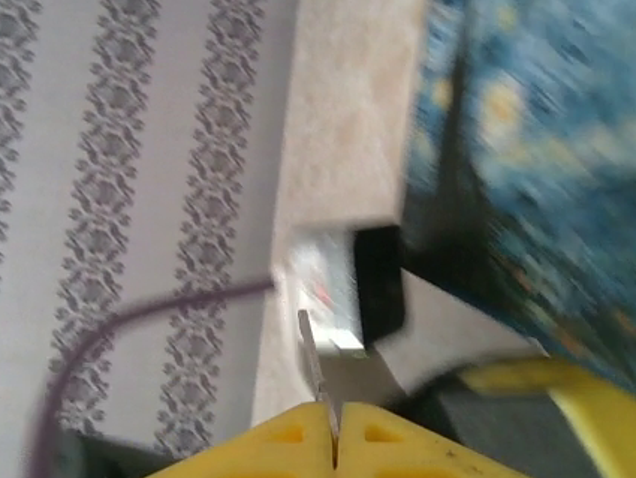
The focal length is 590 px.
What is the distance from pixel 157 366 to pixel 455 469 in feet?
2.371

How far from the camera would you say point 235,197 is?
0.778 m

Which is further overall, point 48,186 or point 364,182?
point 48,186

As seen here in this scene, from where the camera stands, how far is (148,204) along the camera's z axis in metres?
0.744

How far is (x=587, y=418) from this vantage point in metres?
0.152

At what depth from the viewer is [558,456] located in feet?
0.509

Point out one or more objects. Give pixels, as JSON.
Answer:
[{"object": "key", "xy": [316, 375]}]

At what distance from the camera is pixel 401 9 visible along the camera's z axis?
0.437 metres

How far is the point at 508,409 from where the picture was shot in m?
0.160

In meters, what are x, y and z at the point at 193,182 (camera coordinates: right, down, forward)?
(-0.160, -0.074, 0.761)

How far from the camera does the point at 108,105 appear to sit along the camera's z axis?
0.727 m

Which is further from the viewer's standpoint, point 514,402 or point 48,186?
point 48,186

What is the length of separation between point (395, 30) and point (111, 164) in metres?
0.429

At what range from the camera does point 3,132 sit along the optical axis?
0.689 metres

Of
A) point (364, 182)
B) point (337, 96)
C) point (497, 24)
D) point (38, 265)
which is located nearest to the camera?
point (497, 24)

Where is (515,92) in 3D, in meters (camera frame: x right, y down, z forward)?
(0.058, -0.043, 0.171)

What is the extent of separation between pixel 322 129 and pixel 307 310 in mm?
407

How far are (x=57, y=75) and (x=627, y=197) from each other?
717mm
